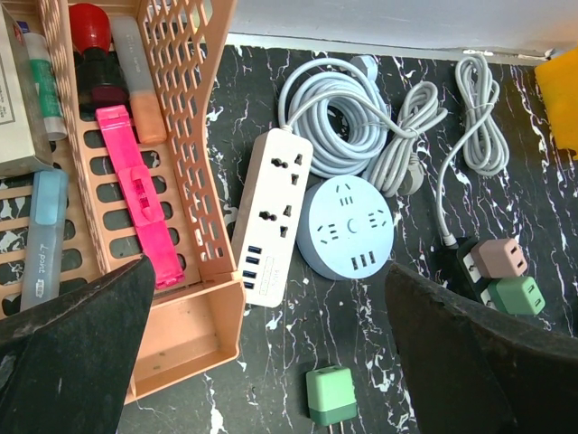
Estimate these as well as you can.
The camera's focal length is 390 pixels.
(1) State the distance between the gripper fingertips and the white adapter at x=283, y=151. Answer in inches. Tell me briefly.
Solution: 8.7 inches.
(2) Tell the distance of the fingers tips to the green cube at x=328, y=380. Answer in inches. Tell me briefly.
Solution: approx 10.2 inches
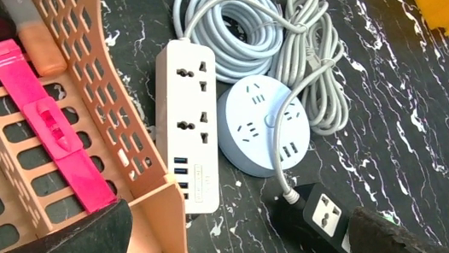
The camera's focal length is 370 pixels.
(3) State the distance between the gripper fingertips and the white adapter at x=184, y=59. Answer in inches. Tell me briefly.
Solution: 8.9 inches.
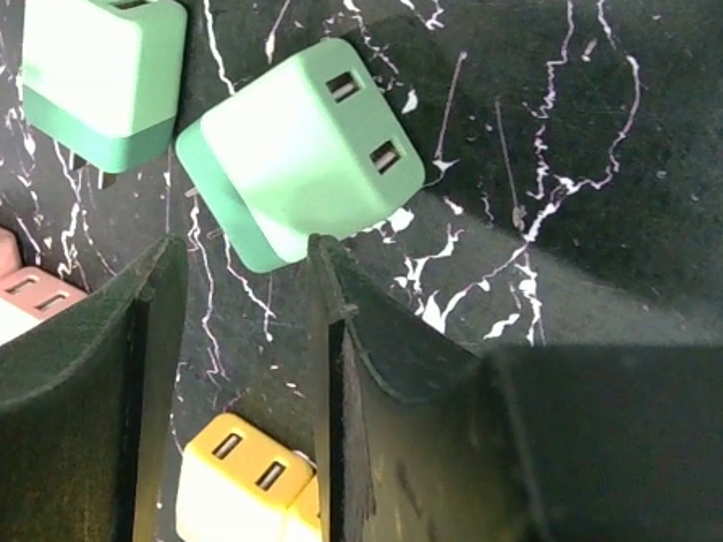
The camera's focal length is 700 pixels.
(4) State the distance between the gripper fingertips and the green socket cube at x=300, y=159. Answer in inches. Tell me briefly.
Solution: 0.9 inches.
